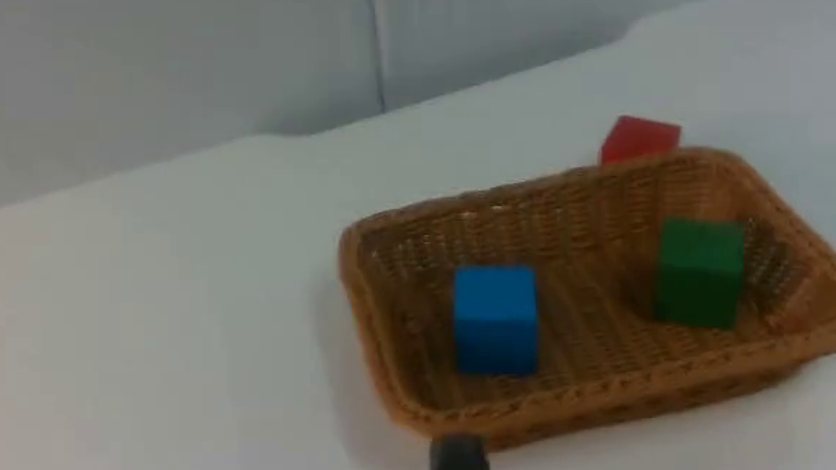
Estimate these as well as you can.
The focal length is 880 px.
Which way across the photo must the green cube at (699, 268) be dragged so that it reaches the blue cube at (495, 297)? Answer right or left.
Left.
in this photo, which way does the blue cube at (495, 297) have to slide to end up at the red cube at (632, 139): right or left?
Right.
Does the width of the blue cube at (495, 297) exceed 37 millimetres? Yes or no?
Yes.
